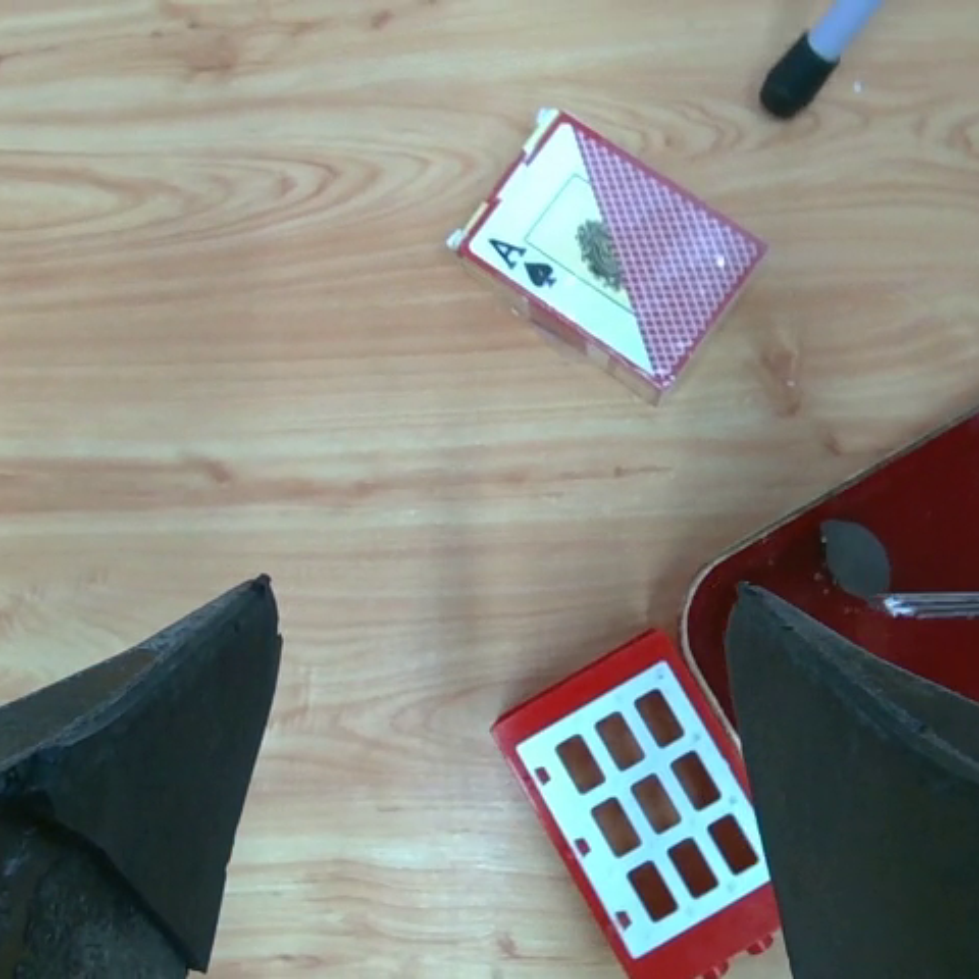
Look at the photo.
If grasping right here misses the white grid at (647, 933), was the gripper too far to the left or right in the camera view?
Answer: left
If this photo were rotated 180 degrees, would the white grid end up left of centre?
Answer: yes
